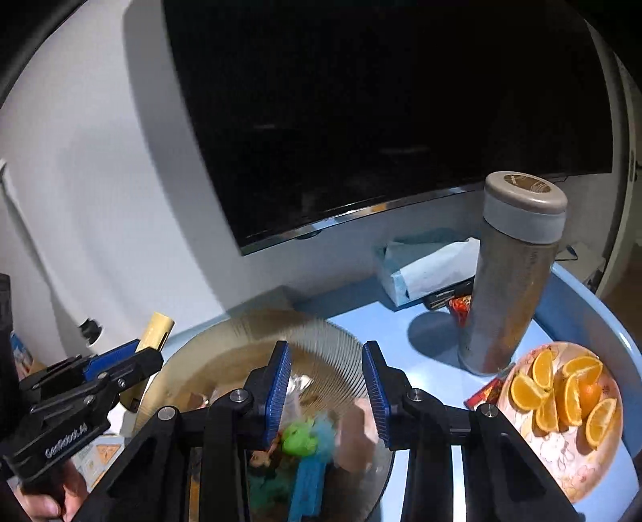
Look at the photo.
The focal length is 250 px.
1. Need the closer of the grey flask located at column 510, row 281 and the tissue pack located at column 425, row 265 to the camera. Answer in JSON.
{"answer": "grey flask"}
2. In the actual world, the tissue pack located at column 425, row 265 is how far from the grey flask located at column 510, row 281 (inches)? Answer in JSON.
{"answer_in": 5.8}
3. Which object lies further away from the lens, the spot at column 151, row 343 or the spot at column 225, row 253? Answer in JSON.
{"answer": "spot at column 225, row 253"}
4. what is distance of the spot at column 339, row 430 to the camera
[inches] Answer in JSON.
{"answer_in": 8.5}
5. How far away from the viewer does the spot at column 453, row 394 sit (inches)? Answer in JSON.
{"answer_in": 8.6}
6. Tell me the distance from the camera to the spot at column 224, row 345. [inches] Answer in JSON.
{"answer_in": 10.9}
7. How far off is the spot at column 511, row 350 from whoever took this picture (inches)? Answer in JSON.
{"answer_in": 7.5}
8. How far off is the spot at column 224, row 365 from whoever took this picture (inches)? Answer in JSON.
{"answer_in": 11.0}
